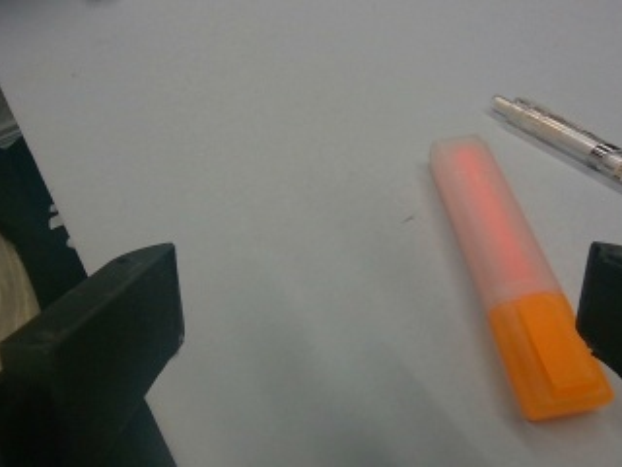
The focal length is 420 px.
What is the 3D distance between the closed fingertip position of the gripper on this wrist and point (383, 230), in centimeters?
6.8

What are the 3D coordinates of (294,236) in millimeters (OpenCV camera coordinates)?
(-7, 1, 181)

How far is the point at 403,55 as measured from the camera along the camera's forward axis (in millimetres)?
242

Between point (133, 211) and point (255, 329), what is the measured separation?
0.086 meters

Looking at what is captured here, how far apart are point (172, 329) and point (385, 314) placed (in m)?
0.089

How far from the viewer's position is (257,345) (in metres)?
0.157

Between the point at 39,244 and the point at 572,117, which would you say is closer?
the point at 572,117

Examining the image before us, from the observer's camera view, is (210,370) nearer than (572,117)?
Yes

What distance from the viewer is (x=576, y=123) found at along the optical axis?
199mm

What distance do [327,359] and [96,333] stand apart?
0.097m

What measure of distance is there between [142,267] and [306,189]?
0.121m

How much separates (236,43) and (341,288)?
7.15 inches

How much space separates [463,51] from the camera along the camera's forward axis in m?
0.238

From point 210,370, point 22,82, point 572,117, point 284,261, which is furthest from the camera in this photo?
point 22,82

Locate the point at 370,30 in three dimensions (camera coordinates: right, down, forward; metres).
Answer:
(0.037, -0.126, 0.260)

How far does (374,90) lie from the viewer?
0.746 feet

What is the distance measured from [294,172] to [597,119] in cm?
15.2

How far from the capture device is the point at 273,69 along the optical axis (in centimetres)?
24.7

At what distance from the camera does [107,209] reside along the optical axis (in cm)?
20.1

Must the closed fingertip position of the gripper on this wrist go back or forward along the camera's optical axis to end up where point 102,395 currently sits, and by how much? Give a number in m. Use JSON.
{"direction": "back", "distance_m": 0.044}

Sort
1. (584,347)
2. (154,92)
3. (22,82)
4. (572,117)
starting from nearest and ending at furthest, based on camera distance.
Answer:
(584,347)
(572,117)
(154,92)
(22,82)

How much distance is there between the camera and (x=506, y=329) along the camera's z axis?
5.39 inches

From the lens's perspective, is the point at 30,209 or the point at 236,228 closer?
the point at 236,228

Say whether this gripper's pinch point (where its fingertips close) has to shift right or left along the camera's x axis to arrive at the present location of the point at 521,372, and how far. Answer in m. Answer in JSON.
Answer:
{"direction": "right", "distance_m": 0.050}

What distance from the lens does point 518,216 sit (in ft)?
0.522

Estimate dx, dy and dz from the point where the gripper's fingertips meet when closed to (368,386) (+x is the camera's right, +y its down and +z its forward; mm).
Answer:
(3, 46, 32)

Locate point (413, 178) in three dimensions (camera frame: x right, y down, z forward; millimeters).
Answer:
(47, -25, 191)
